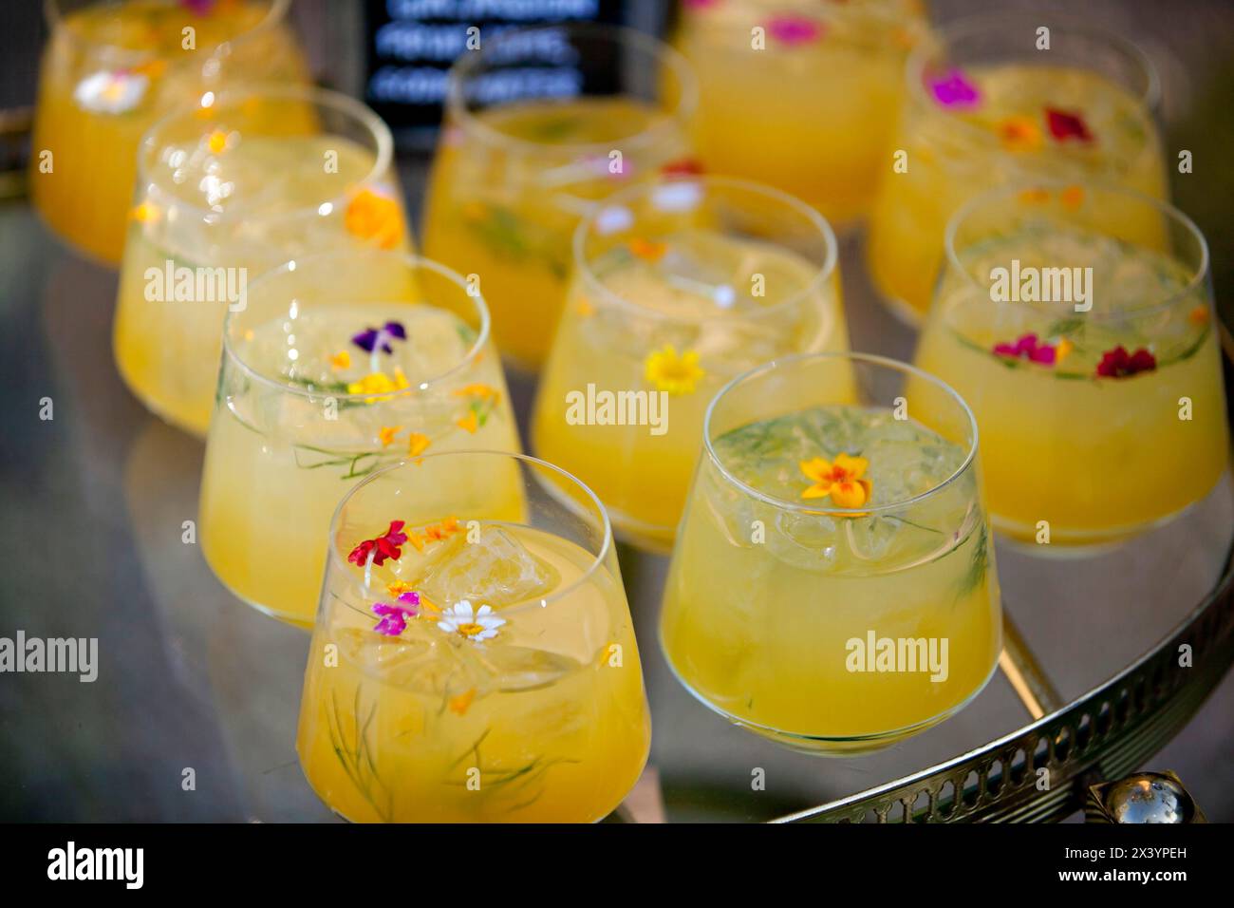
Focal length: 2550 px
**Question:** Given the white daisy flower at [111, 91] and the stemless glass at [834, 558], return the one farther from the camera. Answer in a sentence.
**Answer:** Between the white daisy flower at [111, 91] and the stemless glass at [834, 558], the one lying at greater depth is the white daisy flower.

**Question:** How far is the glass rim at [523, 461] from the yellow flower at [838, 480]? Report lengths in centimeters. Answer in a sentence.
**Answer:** Taking depth into account, the glass rim at [523, 461] and the yellow flower at [838, 480] are 8.6 cm apart.

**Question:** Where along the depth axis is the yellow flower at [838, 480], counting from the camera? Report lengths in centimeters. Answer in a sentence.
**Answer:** The photo places the yellow flower at [838, 480] at a depth of 69.9 cm.

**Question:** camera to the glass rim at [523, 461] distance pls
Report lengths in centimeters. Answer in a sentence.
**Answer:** The camera sees the glass rim at [523, 461] at a depth of 69.5 cm.

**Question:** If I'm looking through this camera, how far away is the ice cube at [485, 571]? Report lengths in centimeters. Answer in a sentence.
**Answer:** The distance between the lens and the ice cube at [485, 571] is 67.5 cm.

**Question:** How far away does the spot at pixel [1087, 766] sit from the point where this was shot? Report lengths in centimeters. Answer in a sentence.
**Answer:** Relative to the camera, the spot at pixel [1087, 766] sits at a depth of 72.8 cm.

